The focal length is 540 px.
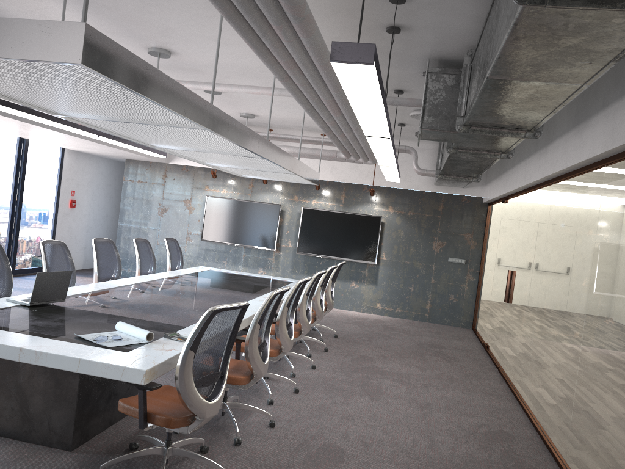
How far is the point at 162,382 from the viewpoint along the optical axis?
5153 mm

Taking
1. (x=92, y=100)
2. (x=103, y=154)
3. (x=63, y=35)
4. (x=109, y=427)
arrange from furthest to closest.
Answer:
(x=103, y=154)
(x=109, y=427)
(x=92, y=100)
(x=63, y=35)

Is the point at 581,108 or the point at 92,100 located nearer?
the point at 92,100

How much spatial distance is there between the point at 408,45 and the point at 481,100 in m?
1.32

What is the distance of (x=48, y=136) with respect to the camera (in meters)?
8.79

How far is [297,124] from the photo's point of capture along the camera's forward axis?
9.57 m

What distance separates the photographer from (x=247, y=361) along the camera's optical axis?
13.5ft

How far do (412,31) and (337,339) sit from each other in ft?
15.8

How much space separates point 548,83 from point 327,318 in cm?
699

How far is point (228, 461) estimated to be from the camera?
3.70 metres

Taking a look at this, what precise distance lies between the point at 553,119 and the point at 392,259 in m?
5.51

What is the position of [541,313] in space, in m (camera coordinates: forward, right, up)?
(5.51, 2.33, -0.80)

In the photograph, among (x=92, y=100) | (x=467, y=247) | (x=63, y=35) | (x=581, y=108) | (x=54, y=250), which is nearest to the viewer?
(x=63, y=35)

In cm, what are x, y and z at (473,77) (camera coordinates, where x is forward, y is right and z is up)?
(424, 127, 123)

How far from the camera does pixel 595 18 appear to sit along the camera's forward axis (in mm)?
2242

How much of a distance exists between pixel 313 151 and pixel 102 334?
5994mm

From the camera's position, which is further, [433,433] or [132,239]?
[132,239]

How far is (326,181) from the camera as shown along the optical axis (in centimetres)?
1091

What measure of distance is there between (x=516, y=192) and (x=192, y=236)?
667 cm

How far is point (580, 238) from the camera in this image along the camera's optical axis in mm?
4573

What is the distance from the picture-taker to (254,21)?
10.2 feet

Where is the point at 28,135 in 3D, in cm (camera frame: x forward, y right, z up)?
(898, -471, 165)

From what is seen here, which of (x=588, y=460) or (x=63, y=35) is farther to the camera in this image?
(x=588, y=460)
